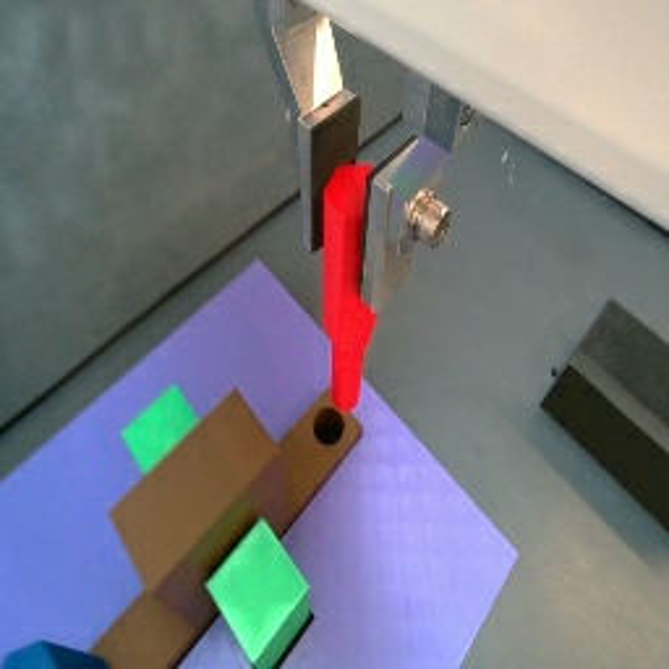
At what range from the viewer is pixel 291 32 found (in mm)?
118

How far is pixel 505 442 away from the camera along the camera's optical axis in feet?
1.03

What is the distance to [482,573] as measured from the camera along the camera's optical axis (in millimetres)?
221

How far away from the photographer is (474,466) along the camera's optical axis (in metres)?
0.30

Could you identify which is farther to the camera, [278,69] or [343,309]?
[343,309]

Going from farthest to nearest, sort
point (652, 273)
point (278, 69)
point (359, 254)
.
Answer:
point (652, 273), point (359, 254), point (278, 69)

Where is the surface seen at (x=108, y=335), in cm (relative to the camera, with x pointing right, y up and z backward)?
(-18.1, 0.1, -33.8)

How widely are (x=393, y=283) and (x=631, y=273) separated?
37.3cm

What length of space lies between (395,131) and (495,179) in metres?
0.12

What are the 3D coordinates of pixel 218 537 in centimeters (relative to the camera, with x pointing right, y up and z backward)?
(-4.3, -5.9, -16.2)

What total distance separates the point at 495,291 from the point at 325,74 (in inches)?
11.73

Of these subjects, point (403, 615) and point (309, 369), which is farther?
point (309, 369)

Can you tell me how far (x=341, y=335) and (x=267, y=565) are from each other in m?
0.08

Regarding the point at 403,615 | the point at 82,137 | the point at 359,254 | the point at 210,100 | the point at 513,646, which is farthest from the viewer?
the point at 210,100

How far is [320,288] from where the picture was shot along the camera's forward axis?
37.7 cm

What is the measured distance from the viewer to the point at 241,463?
0.16 meters

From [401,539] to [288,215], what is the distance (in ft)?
0.90

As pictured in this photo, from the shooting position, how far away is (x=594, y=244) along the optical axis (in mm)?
413

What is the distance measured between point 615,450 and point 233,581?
276 mm

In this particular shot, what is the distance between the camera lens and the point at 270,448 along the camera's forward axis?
0.17m

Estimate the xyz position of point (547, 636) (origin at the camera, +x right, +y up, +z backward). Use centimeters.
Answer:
(14.0, -14.2, -25.6)

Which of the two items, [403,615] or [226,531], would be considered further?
[403,615]

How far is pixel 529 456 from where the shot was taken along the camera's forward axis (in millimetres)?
310
